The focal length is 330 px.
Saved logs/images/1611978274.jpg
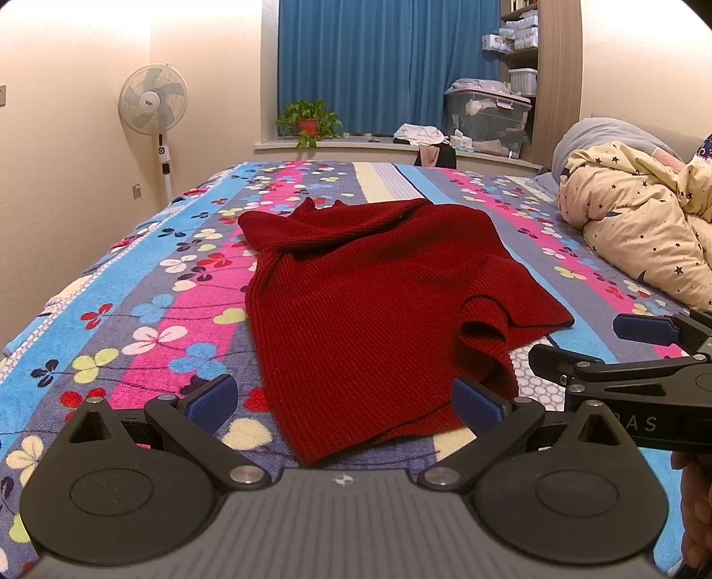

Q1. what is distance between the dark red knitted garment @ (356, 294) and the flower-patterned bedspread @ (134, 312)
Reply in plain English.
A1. I'd say 0.32 meters.

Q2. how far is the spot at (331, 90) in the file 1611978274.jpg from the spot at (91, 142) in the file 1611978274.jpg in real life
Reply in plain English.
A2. approx 1.83 meters

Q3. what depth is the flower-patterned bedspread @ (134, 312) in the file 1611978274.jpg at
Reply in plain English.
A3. Roughly 0.41 meters from the viewpoint.

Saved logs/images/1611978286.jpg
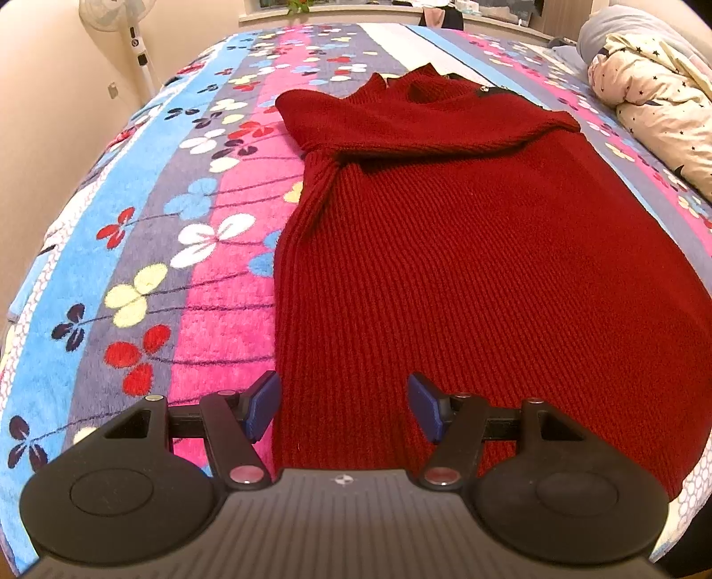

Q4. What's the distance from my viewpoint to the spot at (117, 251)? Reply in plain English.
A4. 0.28 meters, roughly.

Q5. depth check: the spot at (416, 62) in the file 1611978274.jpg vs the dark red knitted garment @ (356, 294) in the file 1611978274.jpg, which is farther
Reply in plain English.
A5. It would be the spot at (416, 62) in the file 1611978274.jpg.

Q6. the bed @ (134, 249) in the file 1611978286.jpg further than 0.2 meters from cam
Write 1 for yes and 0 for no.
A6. 1

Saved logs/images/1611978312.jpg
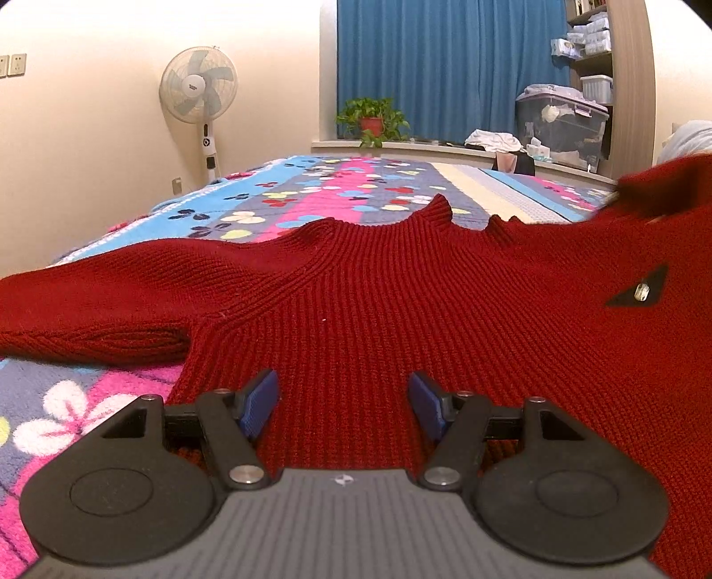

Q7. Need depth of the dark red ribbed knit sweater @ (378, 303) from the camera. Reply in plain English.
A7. Roughly 0.20 meters.

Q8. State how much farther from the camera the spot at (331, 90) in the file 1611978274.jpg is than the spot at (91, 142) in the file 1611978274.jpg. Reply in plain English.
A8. About 1.06 meters further away.

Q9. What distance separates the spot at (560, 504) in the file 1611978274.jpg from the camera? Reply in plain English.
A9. It's roughly 0.04 meters from the lens.

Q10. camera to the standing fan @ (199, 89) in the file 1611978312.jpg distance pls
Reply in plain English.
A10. 1.32 meters, roughly.

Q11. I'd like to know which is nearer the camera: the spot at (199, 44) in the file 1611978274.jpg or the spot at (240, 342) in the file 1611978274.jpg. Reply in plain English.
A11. I'd say the spot at (240, 342) in the file 1611978274.jpg.

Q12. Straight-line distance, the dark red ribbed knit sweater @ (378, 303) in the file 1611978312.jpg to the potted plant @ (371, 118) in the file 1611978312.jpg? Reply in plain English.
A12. Around 1.95 meters, point to point.

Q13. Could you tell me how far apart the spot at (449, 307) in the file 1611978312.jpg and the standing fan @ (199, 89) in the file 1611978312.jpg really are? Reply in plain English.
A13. That's roughly 1.76 meters.

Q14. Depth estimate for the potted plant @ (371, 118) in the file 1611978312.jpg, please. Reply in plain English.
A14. Its depth is about 1.81 meters.

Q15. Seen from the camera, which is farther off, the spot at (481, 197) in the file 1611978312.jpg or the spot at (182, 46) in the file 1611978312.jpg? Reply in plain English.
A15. Probably the spot at (182, 46) in the file 1611978312.jpg.

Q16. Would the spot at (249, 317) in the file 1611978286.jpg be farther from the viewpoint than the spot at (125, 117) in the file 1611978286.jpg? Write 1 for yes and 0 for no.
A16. 0

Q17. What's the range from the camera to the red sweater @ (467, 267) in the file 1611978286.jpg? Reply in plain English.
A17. The camera is 0.25 meters from the red sweater @ (467, 267) in the file 1611978286.jpg.

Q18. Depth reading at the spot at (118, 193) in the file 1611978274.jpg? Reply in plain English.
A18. About 1.56 meters from the camera.

